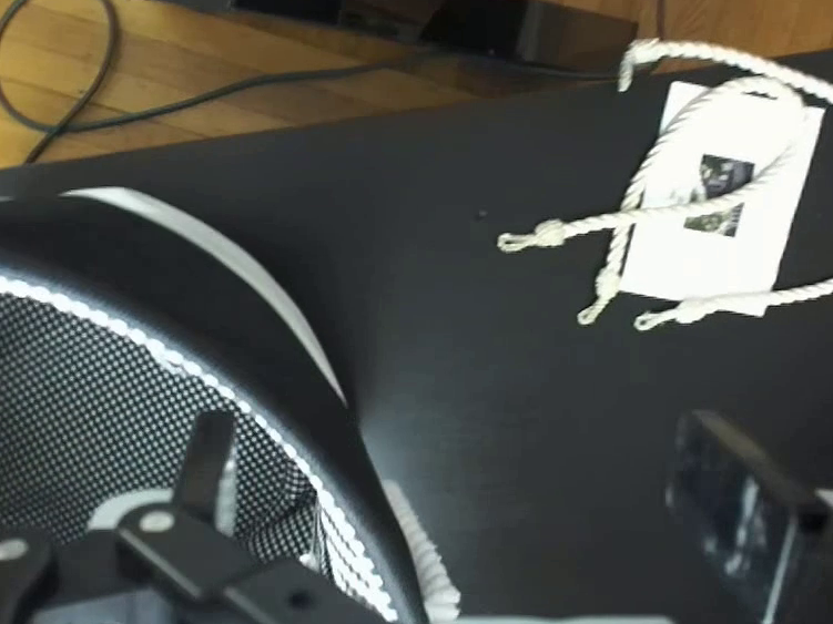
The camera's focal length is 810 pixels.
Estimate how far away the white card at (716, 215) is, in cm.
67.8
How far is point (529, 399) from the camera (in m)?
0.75
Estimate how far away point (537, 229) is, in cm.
71.2
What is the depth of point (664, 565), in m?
0.78
